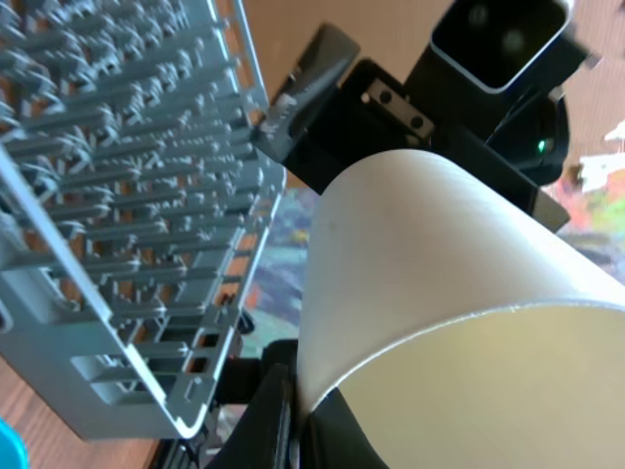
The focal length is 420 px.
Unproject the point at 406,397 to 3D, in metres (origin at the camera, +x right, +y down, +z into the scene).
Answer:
(0.031, 0.054, 0.140)

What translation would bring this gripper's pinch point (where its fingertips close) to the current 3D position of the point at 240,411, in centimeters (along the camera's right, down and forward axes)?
(-9.0, 19.5, 44.9)

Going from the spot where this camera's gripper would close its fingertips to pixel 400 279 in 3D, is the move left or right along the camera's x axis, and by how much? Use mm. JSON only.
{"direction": "right", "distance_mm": 22}

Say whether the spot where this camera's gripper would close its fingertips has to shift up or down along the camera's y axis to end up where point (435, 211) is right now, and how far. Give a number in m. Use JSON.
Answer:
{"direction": "up", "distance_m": 0.040}

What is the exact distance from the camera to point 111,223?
0.416m

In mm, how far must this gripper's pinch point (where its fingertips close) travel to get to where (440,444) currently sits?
61

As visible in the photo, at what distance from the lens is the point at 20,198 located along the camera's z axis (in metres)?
0.221

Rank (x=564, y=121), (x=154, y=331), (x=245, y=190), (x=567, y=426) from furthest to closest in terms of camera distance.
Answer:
(x=245, y=190) > (x=154, y=331) > (x=564, y=121) > (x=567, y=426)

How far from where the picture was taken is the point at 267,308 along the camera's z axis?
118.6cm

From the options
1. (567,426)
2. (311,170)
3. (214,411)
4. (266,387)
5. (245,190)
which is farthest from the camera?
(245,190)

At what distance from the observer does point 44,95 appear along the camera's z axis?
348 millimetres

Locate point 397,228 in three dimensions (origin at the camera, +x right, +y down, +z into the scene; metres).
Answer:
(0.021, -0.001, 0.104)

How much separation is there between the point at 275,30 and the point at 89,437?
0.761 metres

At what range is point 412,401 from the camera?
13.9cm

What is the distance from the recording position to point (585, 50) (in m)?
0.172

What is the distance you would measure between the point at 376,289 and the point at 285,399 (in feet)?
0.095

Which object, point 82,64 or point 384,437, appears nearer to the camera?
point 384,437

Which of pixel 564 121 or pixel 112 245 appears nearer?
pixel 564 121

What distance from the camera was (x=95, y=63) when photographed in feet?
1.347

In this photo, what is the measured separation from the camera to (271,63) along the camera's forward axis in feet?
2.870

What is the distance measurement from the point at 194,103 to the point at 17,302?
29.5cm

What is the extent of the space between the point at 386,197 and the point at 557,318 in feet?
0.194

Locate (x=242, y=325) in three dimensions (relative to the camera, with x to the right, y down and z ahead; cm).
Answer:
(-11.7, 15.1, 70.4)

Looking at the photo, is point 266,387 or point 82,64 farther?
point 82,64

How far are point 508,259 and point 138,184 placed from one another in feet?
1.470

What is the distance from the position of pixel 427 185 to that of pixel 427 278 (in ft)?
0.142

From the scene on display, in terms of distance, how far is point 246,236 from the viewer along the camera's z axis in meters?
0.602
